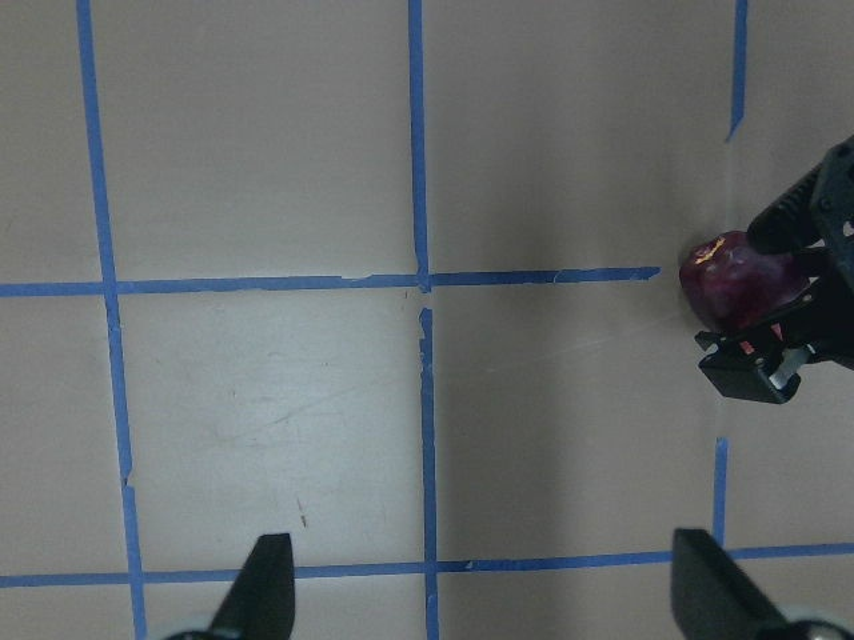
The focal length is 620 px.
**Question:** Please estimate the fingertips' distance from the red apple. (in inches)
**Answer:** 13.4 inches

